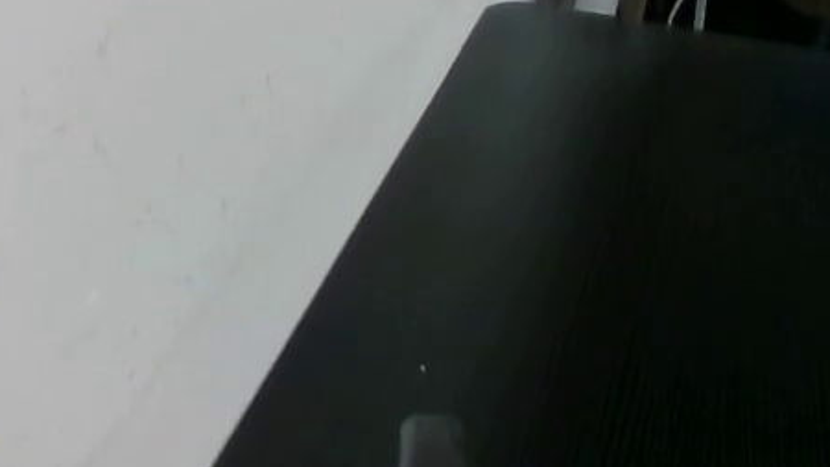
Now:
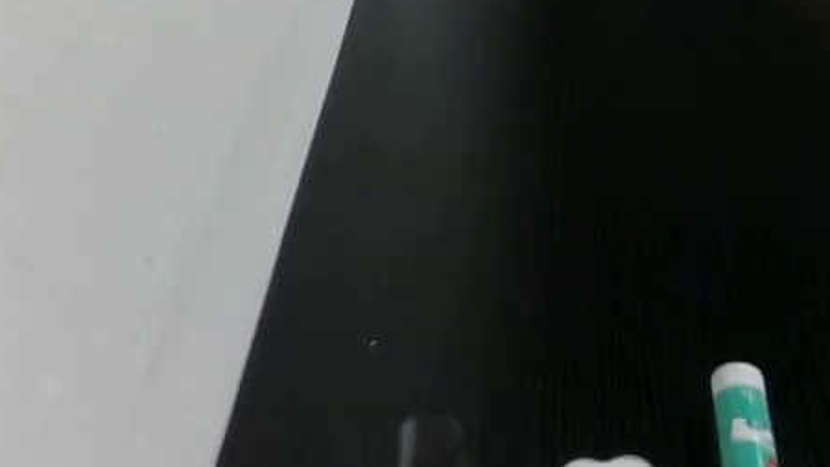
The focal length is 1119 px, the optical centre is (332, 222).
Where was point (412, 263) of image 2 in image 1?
[479, 298]
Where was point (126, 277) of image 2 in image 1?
[192, 220]
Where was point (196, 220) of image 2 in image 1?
[274, 187]
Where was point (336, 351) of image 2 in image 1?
[379, 368]
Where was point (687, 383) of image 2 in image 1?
out of view
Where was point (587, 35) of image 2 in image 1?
[711, 119]
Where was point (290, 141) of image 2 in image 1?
[381, 141]
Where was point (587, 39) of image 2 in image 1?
[710, 122]
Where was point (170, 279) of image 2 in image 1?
[233, 239]
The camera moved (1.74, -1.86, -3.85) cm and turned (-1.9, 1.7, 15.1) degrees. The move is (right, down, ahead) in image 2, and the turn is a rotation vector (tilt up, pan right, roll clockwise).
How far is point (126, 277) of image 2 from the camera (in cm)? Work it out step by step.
Match in image 1: (192, 220)
Lens distortion: small
Corrected for the turn = (192, 220) rotated by (1.9, -1.7, -15.1) degrees = (158, 224)
Disparity in y = 224 - 277 = -53 px
Pixels from centre = 224 - 222 = 2 px
Depth = (focal length * move down - pixels from centre * move ahead) / disparity = (1119 * (-1.86) - 2 * (-3.85)) / (-53) = (-2081.34 - (-7.7)) / (-53) = -2073.64 / (-53) = 39.1 cm
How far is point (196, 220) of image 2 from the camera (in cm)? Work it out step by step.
Match in image 1: (274, 187)
Lens distortion: small
Corrected for the turn = (274, 187) rotated by (1.9, -1.7, -15.1) degrees = (229, 171)
Disparity in y = 171 - 220 = -49 px
Pixels from centre = 171 - 222 = -51 px
Depth = (focal length * move down - pixels from centre * move ahead) / disparity = (1119 * (-1.86) - (-51) * (-3.85)) / (-49) = (-2081.34 - 196.35) / (-49) = -2277.69 / (-49) = 46.5 cm
